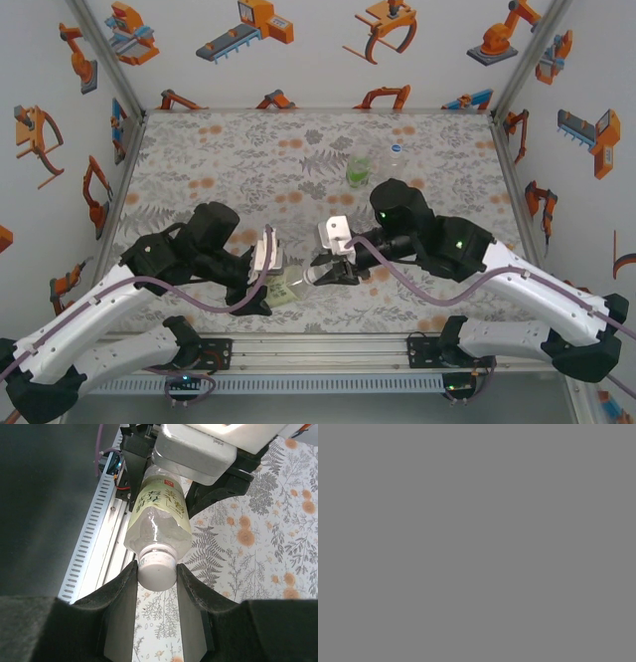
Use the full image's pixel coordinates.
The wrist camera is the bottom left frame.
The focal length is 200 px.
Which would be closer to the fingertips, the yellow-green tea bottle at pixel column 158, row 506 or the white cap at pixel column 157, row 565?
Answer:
Go with the white cap.
